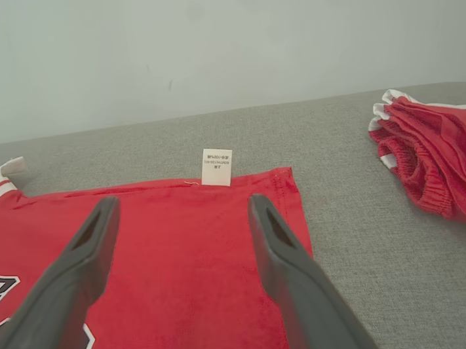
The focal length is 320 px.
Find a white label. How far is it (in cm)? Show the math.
Pixel: (216, 173)
Opposite edges: (215, 185), (217, 149)
Apparent size = √((217 − 215)² + (185 − 149)²) = 36 px
True size ≈ 3.1 cm
Depth = focal length × true size ÷ apparent size = 320 × 3.1 ÷ 36 = 27.6 cm
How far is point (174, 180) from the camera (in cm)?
30.3
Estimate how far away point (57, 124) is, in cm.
65.8
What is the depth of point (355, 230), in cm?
23.5
